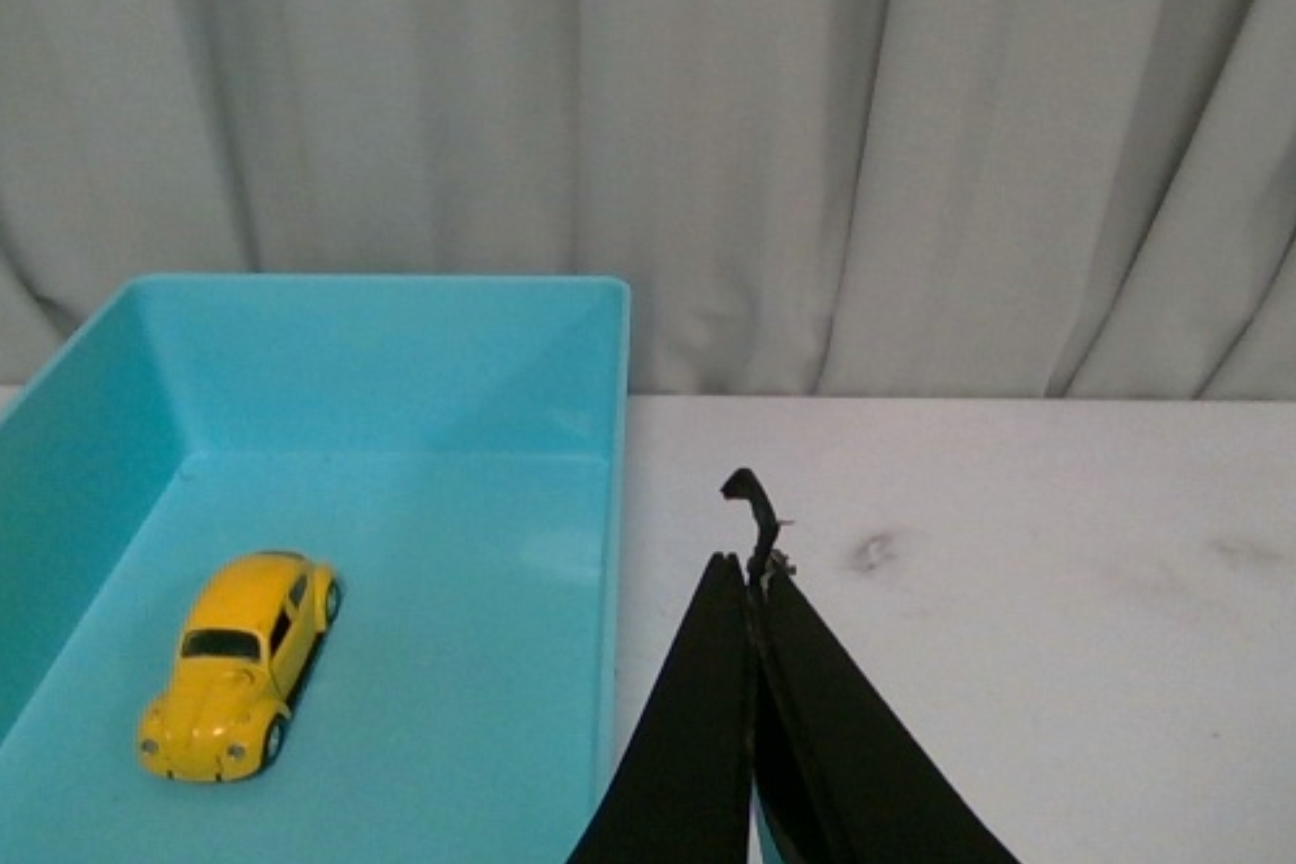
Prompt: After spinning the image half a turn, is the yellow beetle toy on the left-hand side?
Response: No.

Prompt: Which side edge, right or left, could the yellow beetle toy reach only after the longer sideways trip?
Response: Right.

